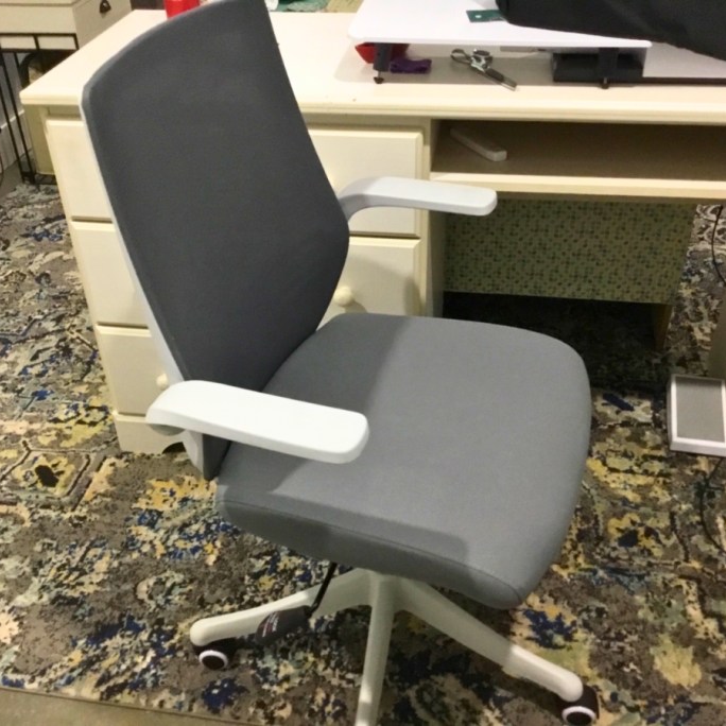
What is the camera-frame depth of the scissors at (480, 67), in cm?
134.2
